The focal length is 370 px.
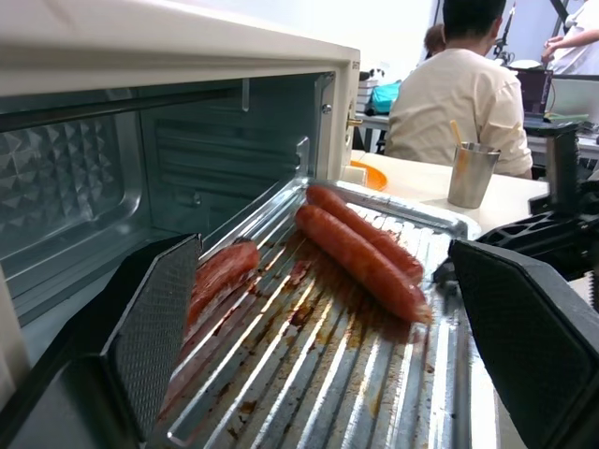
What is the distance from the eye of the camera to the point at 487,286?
0.275 feet

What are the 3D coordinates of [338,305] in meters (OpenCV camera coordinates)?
(0.024, 0.048, 0.224)

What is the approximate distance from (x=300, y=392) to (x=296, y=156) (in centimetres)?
22.4

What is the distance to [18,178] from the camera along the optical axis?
0.259 metres

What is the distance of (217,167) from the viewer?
1.221 ft

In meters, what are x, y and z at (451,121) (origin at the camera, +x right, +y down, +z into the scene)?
(0.395, -0.273, 0.954)

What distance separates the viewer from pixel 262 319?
0.665 feet

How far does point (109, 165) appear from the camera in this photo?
33.9 centimetres

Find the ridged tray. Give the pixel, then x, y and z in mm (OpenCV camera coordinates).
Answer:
(309, 365), at (5, 69, 181)

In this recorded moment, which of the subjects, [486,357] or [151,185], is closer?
[486,357]

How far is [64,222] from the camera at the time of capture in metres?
0.301

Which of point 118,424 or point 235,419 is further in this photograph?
point 235,419

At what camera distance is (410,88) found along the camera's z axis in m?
1.096

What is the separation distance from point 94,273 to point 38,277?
4.4 cm

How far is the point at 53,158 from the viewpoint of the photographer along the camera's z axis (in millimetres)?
283

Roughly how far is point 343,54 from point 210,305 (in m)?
0.185

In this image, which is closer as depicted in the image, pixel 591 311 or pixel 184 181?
pixel 591 311

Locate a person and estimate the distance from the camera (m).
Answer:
[458, 94], 0.971 m

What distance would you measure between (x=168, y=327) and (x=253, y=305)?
0.135 m
